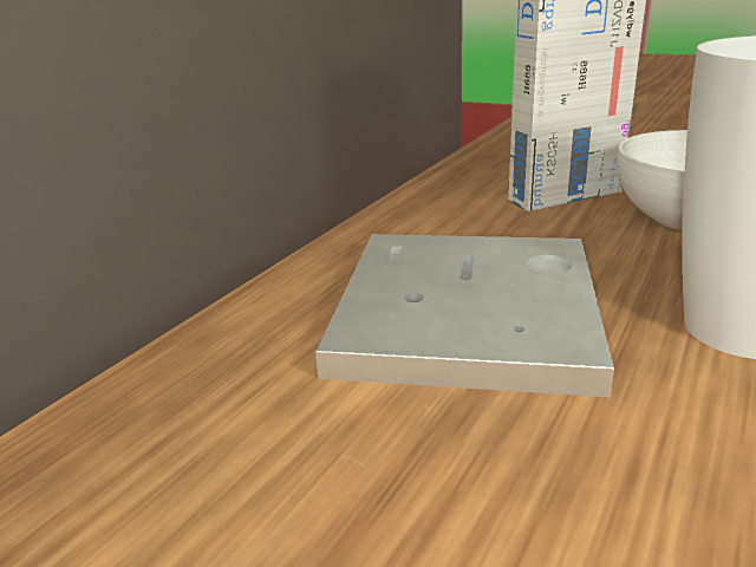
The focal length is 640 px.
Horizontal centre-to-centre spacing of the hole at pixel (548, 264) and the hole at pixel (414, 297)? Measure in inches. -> 4
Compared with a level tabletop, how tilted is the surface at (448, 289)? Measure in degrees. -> 0
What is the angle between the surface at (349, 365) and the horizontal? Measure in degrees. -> 90
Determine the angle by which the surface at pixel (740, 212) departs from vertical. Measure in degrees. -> 7
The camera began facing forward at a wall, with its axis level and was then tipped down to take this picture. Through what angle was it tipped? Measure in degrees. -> 27
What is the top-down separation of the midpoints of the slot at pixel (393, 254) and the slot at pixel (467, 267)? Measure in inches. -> 2
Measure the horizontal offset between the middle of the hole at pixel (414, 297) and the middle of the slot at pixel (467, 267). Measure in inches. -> 2
